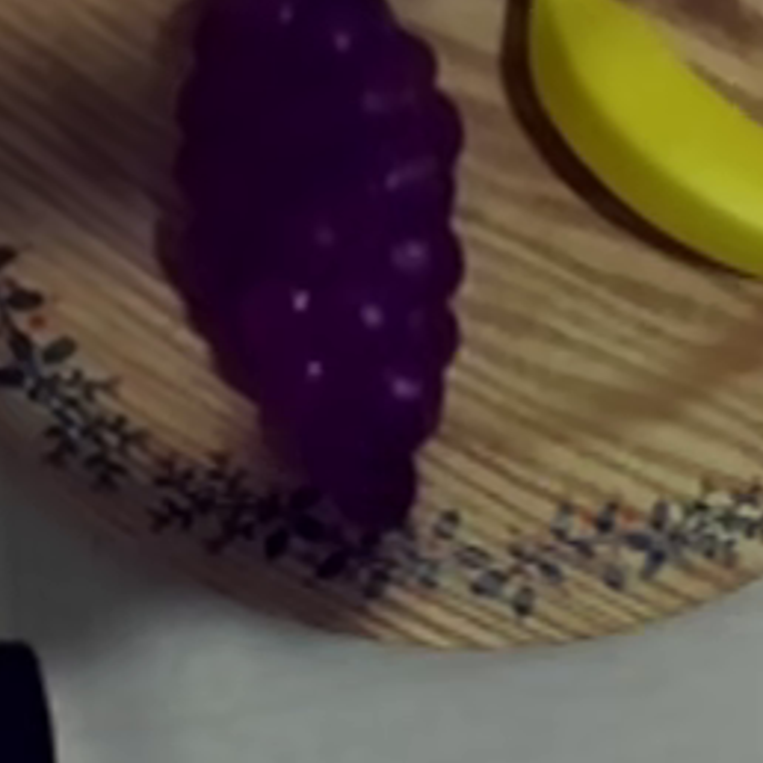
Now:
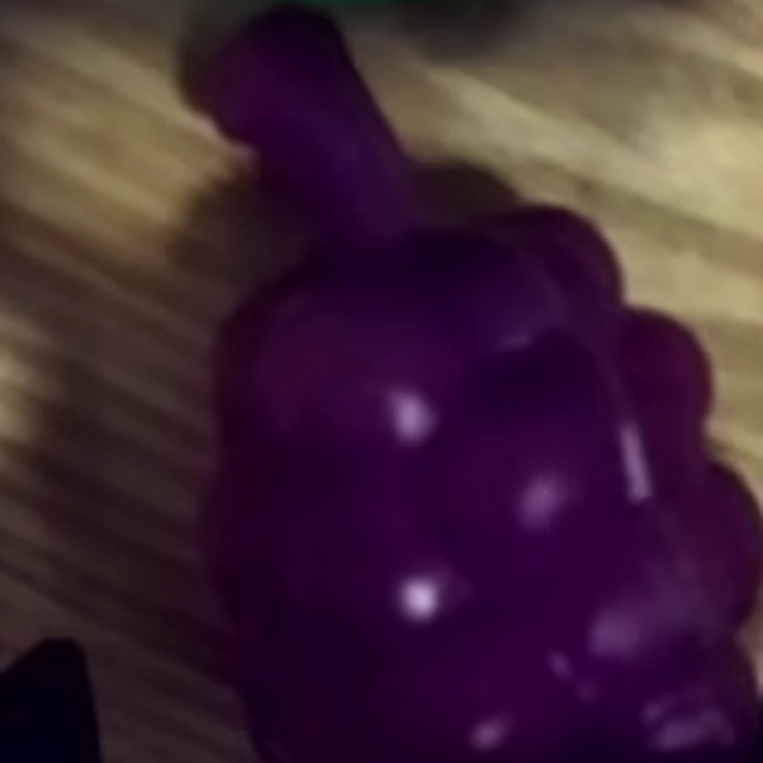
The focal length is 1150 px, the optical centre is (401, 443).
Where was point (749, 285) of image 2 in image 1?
[475, 75]
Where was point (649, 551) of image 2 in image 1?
[391, 63]
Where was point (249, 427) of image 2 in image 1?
[216, 27]
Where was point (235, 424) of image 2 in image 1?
[208, 30]
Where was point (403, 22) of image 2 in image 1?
out of view
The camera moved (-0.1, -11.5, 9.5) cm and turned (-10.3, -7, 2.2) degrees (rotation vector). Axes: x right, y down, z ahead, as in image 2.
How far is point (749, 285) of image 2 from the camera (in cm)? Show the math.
Same point in image 1: (475, 75)
Lens distortion: too large to triangulate
Estimated depth: about 14.8 cm
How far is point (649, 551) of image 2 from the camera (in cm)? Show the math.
Same point in image 1: (391, 63)
Lens distortion: too large to triangulate
Estimated depth: about 9.2 cm
